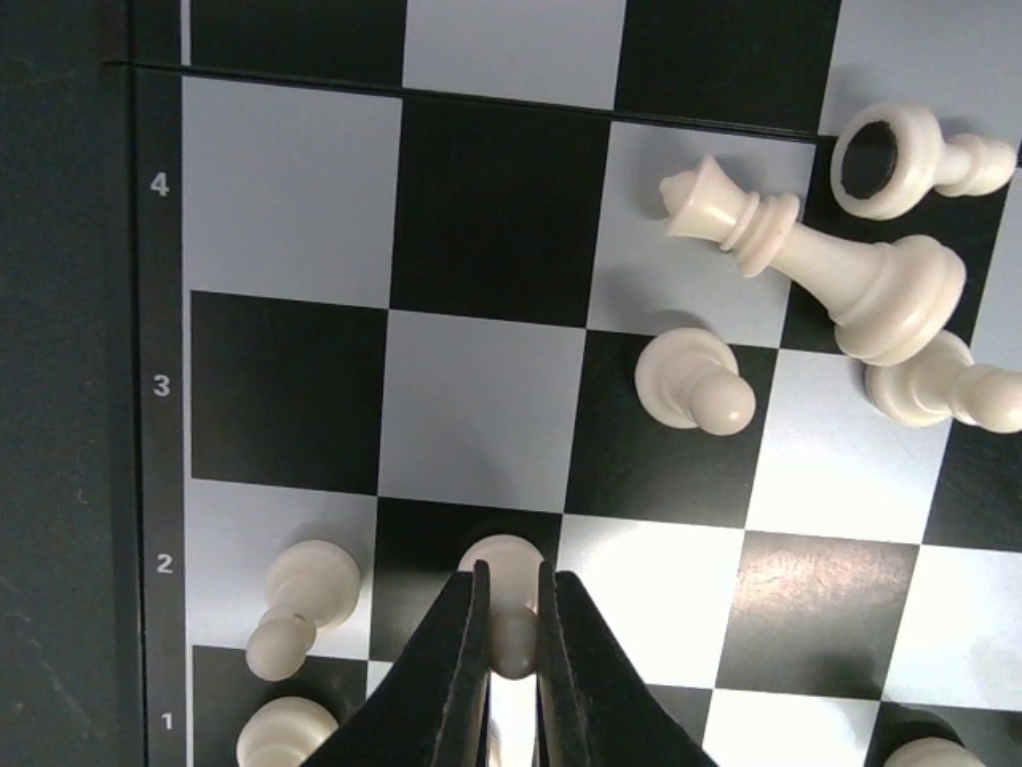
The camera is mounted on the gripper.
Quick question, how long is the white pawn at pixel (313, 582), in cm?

Roughly 2.2 cm.

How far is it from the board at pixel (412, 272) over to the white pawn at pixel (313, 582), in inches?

Just about 2.0 in.

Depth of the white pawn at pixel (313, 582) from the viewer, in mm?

Its depth is about 99 mm.

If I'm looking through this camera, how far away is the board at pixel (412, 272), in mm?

The depth is 98 mm.

